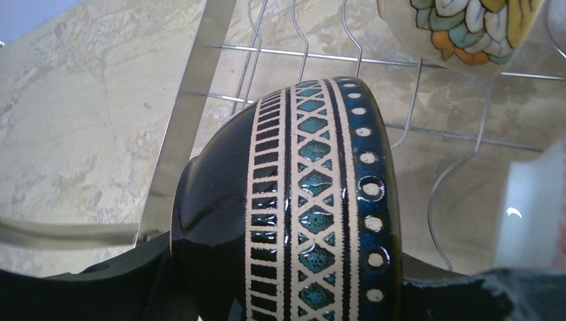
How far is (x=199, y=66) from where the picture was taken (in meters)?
0.289

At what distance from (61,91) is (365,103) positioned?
41.9cm

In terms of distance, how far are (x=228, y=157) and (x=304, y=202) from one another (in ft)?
0.095

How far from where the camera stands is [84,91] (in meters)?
0.342

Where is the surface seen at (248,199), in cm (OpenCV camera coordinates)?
(-1.0, 0.9, 7.3)

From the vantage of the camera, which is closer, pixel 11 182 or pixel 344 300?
pixel 344 300

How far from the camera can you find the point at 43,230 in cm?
32.1

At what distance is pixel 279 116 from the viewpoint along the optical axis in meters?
0.083

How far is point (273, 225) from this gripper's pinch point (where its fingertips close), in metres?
0.082

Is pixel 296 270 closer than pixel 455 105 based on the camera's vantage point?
Yes

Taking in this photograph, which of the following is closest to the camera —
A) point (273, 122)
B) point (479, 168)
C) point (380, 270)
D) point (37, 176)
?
point (380, 270)

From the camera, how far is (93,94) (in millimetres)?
335

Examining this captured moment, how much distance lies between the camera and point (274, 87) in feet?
0.849

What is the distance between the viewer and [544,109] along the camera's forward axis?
0.189m

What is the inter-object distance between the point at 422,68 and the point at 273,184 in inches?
7.88

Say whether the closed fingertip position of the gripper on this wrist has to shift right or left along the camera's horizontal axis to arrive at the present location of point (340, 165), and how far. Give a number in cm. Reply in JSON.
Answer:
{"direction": "right", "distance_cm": 2.0}

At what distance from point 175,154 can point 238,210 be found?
22.7 centimetres

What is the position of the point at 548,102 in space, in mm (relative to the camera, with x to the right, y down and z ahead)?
(175, -40, 189)

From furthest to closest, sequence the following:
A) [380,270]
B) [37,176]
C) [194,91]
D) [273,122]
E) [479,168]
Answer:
[37,176] > [194,91] > [479,168] > [273,122] > [380,270]

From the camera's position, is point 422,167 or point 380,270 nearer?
point 380,270

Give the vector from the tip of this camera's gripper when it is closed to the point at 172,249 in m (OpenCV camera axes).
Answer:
(-0.029, 0.003, -0.056)

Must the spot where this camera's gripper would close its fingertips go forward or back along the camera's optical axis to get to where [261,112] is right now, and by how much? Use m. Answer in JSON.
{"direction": "back", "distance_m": 0.059}

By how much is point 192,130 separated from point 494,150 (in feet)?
0.819

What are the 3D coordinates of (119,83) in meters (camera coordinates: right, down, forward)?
(-0.192, -0.091, 0.325)

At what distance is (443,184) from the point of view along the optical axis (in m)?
0.201

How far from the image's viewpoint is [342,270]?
62 mm

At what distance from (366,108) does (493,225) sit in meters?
0.167
